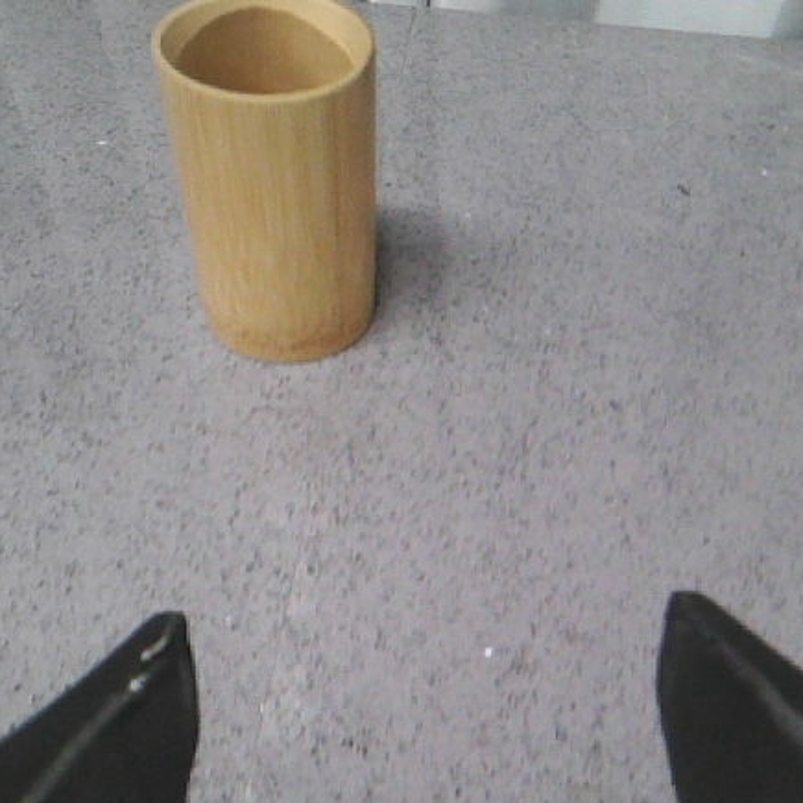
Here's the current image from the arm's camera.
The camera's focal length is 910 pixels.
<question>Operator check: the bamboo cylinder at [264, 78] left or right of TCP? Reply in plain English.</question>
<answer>Left.</answer>
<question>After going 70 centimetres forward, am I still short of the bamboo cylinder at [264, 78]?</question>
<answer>no</answer>
